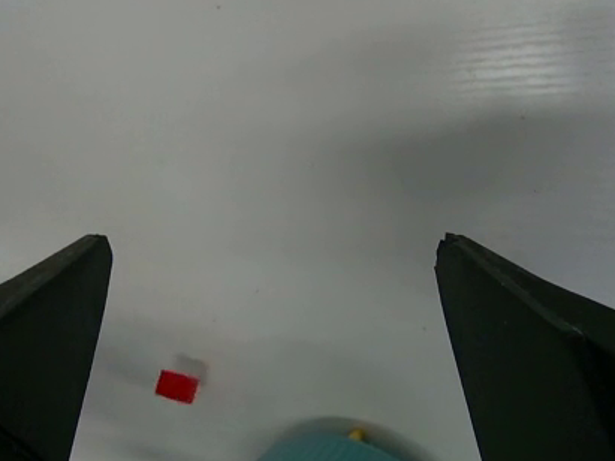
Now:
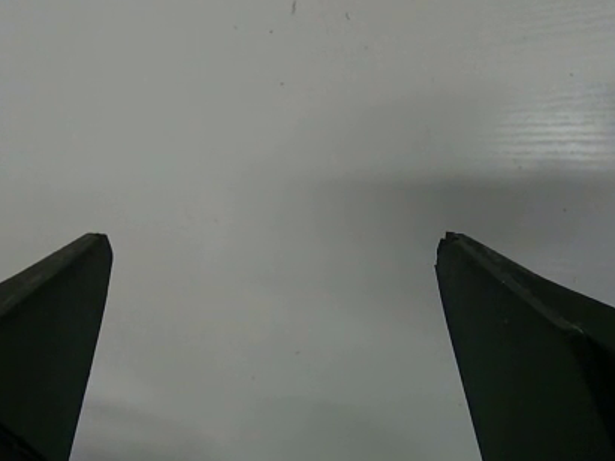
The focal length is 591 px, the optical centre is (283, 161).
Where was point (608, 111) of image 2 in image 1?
[568, 36]
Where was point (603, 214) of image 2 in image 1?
[564, 143]
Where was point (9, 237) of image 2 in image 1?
out of view
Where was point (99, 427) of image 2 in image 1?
hidden
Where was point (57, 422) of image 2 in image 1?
on the gripper
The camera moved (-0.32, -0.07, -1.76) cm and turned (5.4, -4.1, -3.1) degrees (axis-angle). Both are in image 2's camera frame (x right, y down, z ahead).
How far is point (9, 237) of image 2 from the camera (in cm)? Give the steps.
In image 1: out of view, so can't triangulate
Estimated depth ≈ 52.9 cm
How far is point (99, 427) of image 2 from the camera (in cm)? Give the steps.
In image 1: hidden, so can't triangulate
Estimated depth ≈ 47.8 cm
